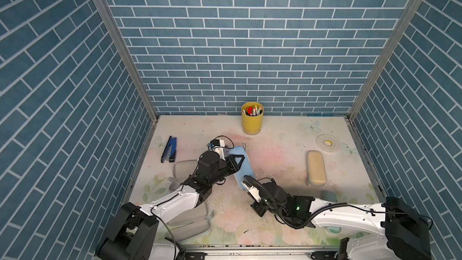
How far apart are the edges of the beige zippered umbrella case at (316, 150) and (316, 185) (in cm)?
19.1
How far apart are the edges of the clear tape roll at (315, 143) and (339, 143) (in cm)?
12.3
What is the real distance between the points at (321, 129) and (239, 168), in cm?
63.4
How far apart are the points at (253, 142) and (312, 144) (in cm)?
32.1
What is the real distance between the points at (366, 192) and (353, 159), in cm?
18.5
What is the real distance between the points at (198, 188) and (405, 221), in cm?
54.0
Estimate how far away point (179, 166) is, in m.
0.979
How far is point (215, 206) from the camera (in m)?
0.894
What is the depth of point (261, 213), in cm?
72.1
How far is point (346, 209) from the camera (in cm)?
51.2
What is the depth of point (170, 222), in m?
0.840
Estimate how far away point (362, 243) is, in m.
0.590
